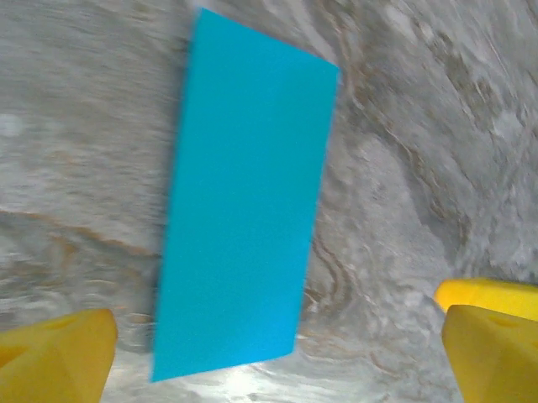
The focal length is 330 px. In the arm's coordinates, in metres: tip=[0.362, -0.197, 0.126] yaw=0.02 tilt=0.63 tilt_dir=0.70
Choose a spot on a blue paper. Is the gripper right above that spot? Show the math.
Blue paper: at (258, 100)
Spot straight below the gripper: (186, 256)
Gap right in the image ~ 0.043 m
Gap up in the image ~ 0.088 m
Image right, in the arm's axes = (cos(yaw), sin(yaw)) = (cos(0.02), sin(0.02)) = (1.000, 0.020)
Image up, in the arm's axes = (-sin(yaw), cos(yaw)) = (-0.020, 1.000)
Move = gap right * image right + gap up * image up = 0.043 * (1.000, 0.020) + 0.088 * (-0.020, 1.000) = (0.041, 0.089) m
New position = tip + move = (0.362, -0.197) + (0.041, 0.089) = (0.403, -0.108) m
Length of the move = sqrt(0.041**2 + 0.089**2) = 0.098 m
Lined up (within 0.02 m)? 0.098 >= 0.02, so no
